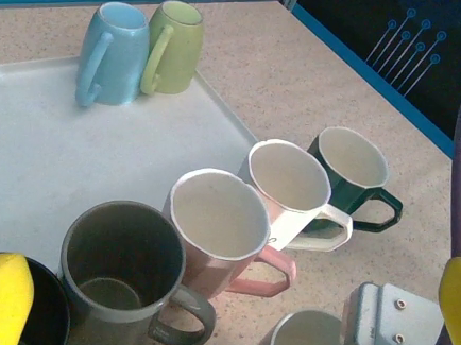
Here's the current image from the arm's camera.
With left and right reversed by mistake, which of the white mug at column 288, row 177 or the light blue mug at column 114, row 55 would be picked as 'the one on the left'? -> The white mug
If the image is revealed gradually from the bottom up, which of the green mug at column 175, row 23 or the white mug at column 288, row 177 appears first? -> The white mug
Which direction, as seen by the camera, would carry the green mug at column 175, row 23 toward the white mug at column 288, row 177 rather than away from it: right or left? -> Right
